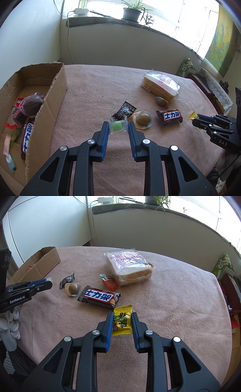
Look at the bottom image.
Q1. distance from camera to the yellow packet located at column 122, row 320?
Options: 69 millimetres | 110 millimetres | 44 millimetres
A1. 110 millimetres

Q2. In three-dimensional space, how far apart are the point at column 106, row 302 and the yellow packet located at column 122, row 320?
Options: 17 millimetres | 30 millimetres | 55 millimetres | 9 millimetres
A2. 55 millimetres

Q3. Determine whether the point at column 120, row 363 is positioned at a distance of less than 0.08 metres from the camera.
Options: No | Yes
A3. No

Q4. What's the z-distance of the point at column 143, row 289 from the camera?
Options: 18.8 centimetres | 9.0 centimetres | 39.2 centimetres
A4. 18.8 centimetres

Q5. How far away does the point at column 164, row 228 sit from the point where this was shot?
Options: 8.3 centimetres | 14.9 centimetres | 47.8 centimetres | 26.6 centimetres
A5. 47.8 centimetres

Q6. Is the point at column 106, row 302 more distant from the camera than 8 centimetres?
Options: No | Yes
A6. Yes

